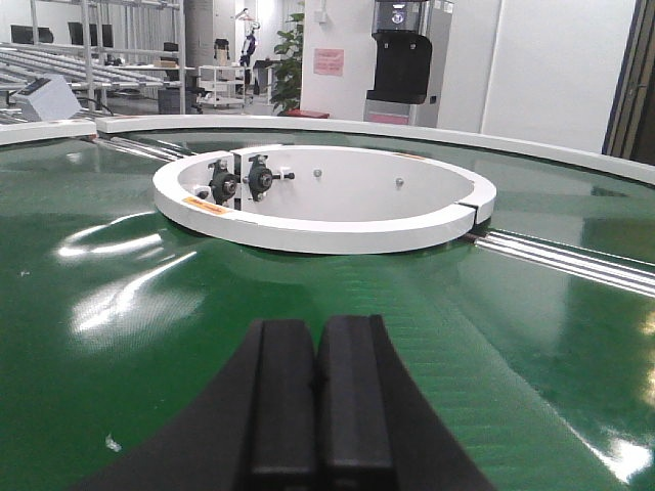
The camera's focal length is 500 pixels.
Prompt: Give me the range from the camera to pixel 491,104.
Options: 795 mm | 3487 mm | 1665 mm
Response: 3487 mm

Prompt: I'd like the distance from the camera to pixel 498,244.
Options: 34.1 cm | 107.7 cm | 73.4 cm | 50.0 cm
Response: 73.4 cm

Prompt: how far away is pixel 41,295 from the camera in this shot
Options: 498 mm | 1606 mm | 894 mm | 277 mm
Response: 498 mm

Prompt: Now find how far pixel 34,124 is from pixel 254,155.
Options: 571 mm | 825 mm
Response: 571 mm

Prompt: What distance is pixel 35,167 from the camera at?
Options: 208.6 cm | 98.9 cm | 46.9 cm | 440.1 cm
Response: 98.9 cm

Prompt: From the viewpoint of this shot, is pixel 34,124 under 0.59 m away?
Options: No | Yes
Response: No

